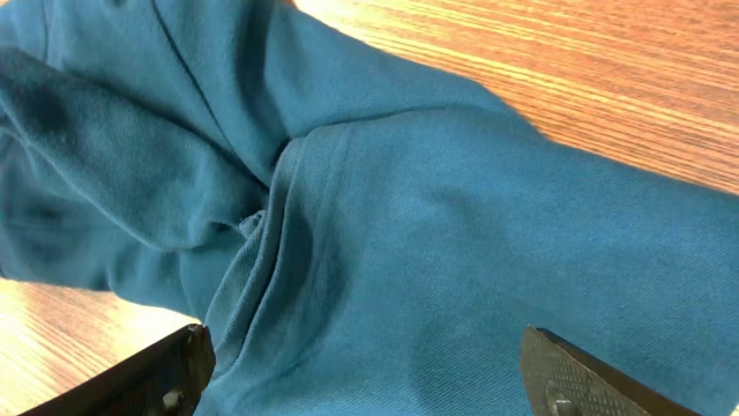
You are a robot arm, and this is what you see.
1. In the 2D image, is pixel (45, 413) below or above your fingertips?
Below
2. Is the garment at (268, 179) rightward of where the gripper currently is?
No
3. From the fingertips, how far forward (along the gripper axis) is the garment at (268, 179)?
0.120 metres
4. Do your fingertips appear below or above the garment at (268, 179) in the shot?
Below
